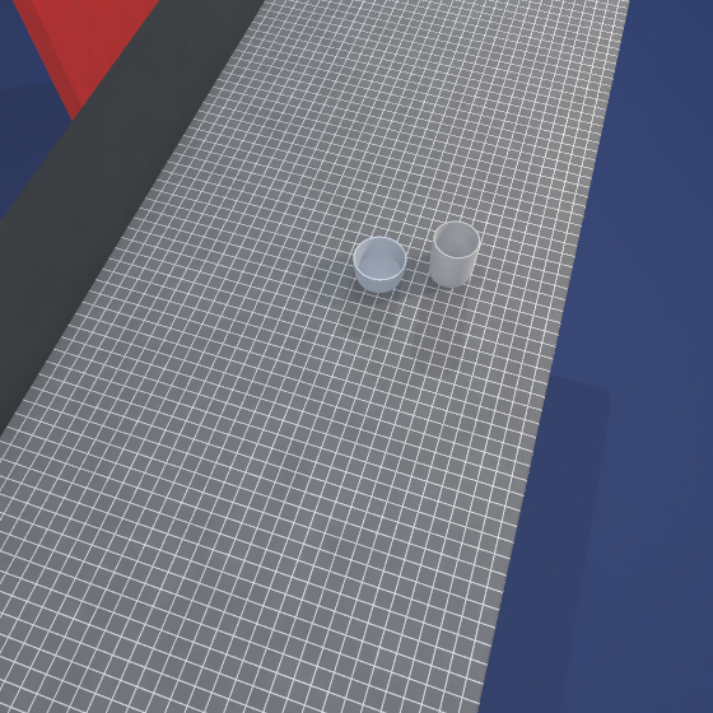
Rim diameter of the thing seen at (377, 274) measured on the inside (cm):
7.5
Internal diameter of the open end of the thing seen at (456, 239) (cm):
6.3
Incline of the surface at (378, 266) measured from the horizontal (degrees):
0
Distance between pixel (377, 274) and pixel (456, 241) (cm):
13.0
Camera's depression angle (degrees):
63
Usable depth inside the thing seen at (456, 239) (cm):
7.6
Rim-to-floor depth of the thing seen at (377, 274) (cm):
3.7
